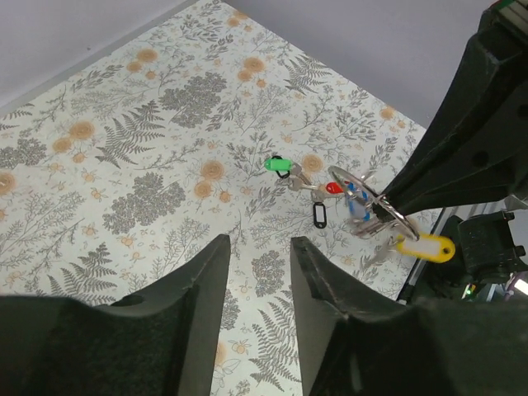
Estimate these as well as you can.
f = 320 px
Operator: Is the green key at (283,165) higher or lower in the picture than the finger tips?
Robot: Higher.
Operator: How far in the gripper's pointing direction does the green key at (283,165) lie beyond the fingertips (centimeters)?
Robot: 33.7 cm.
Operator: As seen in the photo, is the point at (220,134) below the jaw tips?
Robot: No.
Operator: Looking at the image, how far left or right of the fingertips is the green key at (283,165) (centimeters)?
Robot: Right: 3.6 cm.
